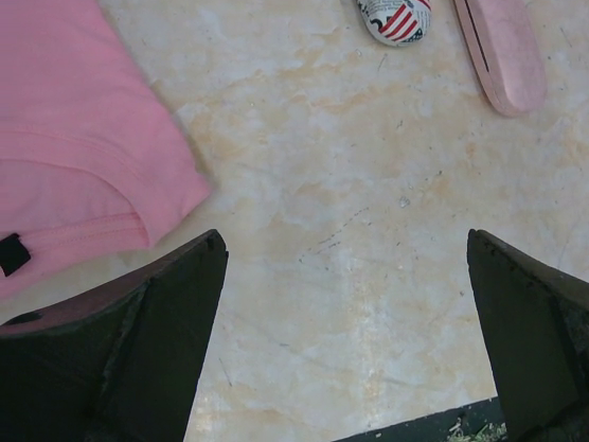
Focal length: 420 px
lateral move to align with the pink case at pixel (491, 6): right: 0.124 m
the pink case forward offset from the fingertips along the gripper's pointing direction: 0.270 m
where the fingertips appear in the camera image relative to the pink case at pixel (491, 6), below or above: below
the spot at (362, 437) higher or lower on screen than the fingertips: lower
